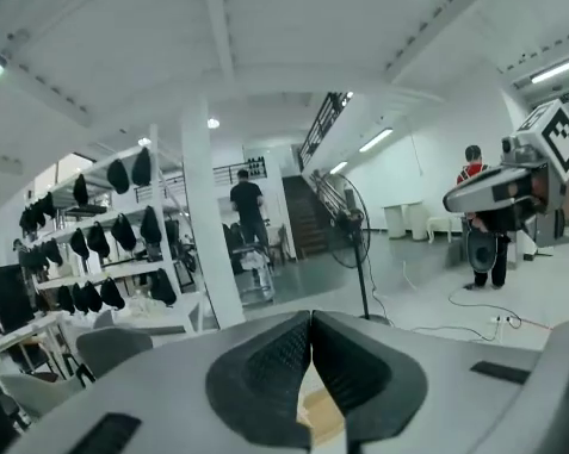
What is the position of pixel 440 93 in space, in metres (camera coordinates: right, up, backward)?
(2.490, 2.204, -1.855)

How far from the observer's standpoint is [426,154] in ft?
8.601

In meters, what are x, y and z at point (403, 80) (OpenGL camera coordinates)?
(1.631, 2.095, -1.764)

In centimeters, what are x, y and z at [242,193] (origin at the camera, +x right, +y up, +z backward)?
(-65.8, 51.8, -278.7)

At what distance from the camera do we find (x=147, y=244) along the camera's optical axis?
117.2 centimetres

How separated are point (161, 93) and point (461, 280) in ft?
13.659

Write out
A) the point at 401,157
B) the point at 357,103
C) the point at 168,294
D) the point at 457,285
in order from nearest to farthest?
the point at 168,294 → the point at 457,285 → the point at 357,103 → the point at 401,157

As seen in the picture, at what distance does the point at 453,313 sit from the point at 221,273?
224.8 cm

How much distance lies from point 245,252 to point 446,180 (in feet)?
11.235

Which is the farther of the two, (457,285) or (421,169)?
(421,169)

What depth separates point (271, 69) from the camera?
5.456ft

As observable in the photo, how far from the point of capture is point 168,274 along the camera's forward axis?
1.158m

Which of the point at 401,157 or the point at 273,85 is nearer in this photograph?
the point at 273,85

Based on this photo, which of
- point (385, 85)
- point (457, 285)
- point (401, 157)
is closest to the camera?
point (457, 285)

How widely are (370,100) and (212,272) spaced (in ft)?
10.577

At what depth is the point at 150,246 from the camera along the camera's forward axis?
45.88 inches

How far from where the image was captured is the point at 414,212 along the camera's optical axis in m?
2.830

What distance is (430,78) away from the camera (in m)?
1.678

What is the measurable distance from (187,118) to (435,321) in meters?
3.121

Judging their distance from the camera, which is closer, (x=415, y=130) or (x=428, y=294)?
(x=428, y=294)

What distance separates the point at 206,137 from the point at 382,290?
2.684 m

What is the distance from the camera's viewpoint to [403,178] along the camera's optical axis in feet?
10.938

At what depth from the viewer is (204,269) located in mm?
1649
